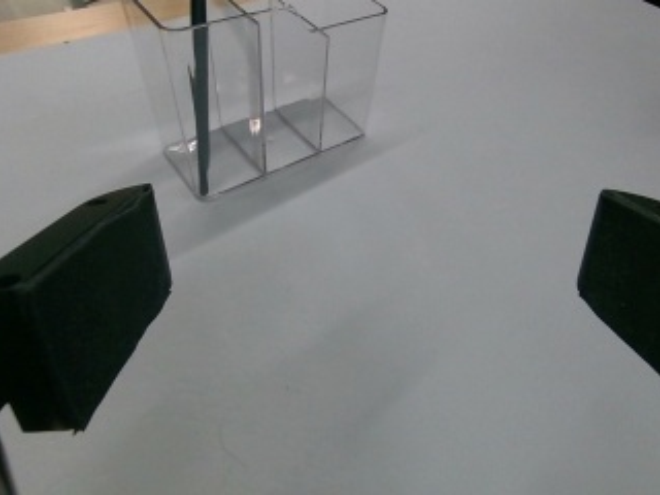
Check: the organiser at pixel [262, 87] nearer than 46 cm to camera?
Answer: Yes
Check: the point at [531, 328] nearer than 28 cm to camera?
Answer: Yes
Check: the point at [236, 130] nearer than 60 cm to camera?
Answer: Yes
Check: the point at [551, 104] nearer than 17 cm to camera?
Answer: No
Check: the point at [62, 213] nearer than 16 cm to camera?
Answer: No
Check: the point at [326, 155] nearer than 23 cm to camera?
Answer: No
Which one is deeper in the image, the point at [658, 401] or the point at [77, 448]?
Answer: The point at [658, 401]
